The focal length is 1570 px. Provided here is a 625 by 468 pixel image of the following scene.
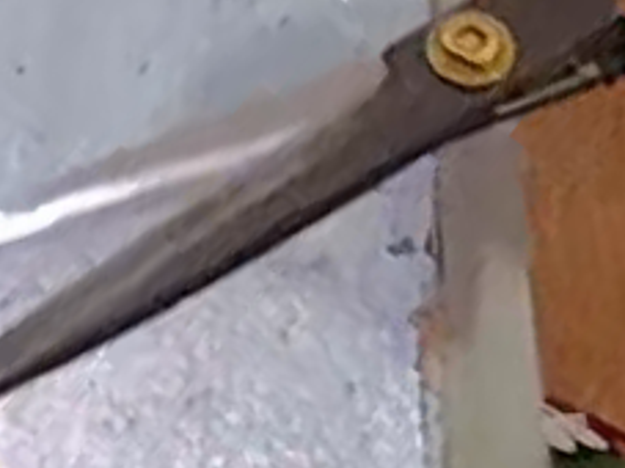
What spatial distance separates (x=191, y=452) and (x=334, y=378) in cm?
4.7

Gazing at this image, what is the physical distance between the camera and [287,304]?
0.50 m

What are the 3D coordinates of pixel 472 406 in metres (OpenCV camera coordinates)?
(0.049, 0.053, 0.485)

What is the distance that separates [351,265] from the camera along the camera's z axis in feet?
1.65

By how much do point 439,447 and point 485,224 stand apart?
0.346ft

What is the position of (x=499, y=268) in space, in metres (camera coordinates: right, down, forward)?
(0.065, 0.012, 0.543)

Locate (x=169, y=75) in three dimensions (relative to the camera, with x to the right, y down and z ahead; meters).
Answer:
(-0.049, -0.055, 0.550)

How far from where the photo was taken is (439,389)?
18.73 inches

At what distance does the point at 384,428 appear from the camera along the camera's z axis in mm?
469

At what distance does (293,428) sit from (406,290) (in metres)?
0.06

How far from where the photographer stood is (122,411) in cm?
48.5

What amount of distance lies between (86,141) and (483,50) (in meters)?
0.24

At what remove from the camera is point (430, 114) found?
1.055 feet

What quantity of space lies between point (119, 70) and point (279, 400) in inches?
5.66

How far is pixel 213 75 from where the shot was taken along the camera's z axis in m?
0.55

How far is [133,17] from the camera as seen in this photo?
1.858ft

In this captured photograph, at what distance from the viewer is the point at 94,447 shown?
48.2 centimetres
